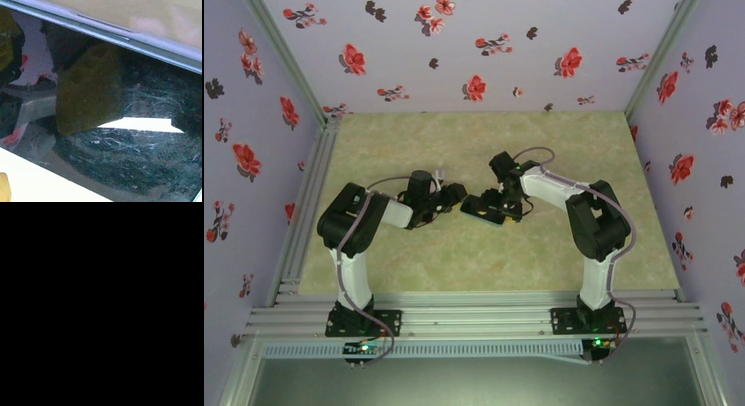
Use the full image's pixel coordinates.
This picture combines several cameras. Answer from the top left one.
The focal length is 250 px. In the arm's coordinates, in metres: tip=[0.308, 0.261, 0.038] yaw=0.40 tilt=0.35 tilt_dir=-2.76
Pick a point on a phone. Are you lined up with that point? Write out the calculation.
Phone: at (90, 93)
Where the gripper would land: (117, 161)
Gap right in the image ≈ -0.011 m
Gap up in the image ≈ 0.031 m
Image right, in the arm's axes = (cos(yaw), sin(yaw)) = (cos(0.40), sin(0.40)) = (0.921, 0.389)
Image up, in the arm's axes = (-sin(yaw), cos(yaw)) = (-0.389, 0.921)
Move = gap right × image right + gap up × image up = -0.011 × (0.921, 0.389) + 0.031 × (-0.389, 0.921) = (-0.022, 0.024) m
New position = tip + move = (0.308, 0.261) + (-0.022, 0.024) = (0.286, 0.285) m
Length of the move = √((-0.022)² + 0.024²) = 0.033 m
Lined up (within 0.02 m)? 0.033 ≥ 0.02, so no
